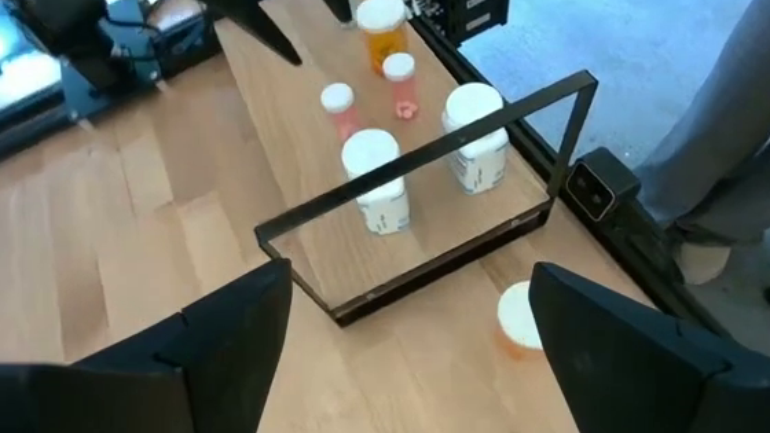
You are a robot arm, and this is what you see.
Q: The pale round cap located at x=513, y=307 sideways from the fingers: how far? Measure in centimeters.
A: 8.5 cm right
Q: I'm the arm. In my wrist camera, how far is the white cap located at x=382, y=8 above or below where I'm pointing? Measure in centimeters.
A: 8.7 cm up
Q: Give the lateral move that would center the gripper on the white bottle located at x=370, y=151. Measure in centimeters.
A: 1.2 cm left
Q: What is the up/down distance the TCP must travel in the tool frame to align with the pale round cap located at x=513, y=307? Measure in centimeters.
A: 11.1 cm down
